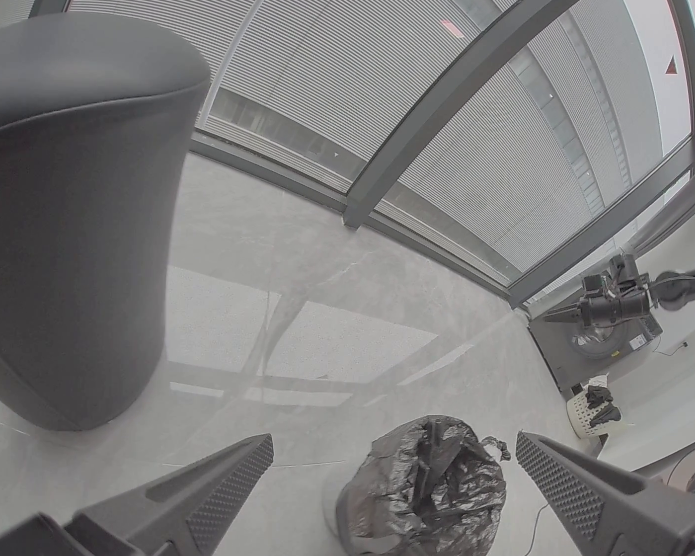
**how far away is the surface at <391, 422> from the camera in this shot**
Roughly 0.574 metres from the viewpoint.

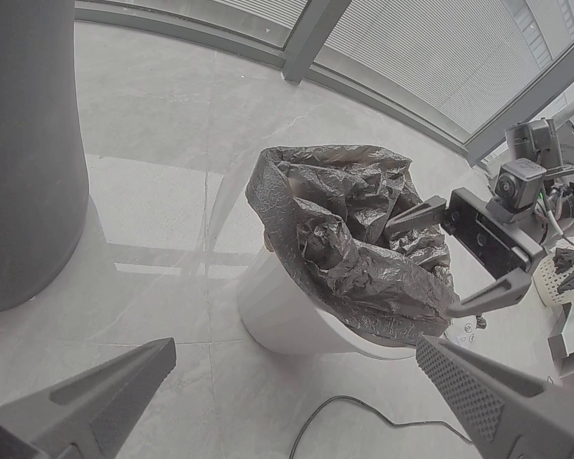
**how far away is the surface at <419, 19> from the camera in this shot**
Roughly 0.779 metres from the viewpoint.

